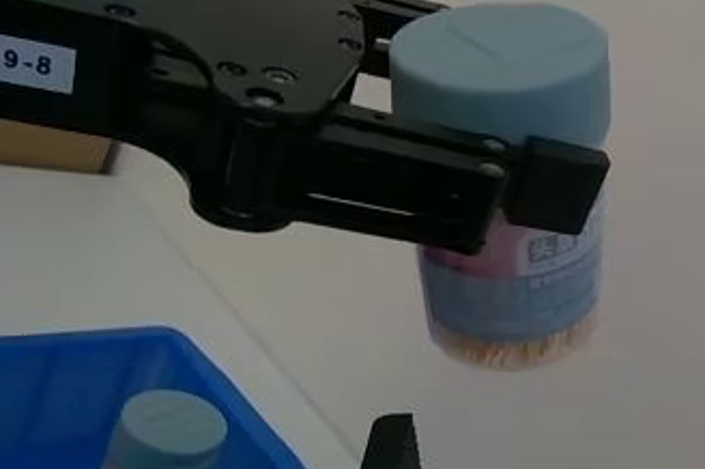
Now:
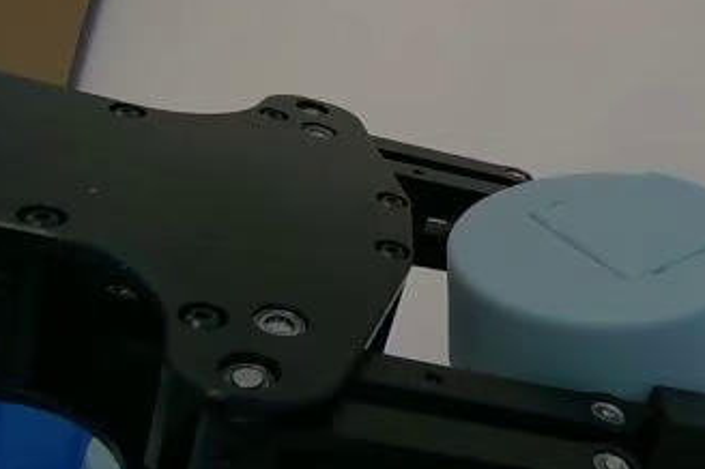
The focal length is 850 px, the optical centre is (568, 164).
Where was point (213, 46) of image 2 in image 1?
hidden
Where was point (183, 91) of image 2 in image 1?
hidden
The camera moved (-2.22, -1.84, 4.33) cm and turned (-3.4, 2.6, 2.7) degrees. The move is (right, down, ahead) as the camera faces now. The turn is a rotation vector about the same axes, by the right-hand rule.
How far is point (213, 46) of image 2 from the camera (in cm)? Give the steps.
Match in image 1: hidden, so can't triangulate
Estimated depth ≈ 63.2 cm
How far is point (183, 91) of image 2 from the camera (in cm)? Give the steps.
Match in image 1: hidden, so can't triangulate
Estimated depth ≈ 65.3 cm
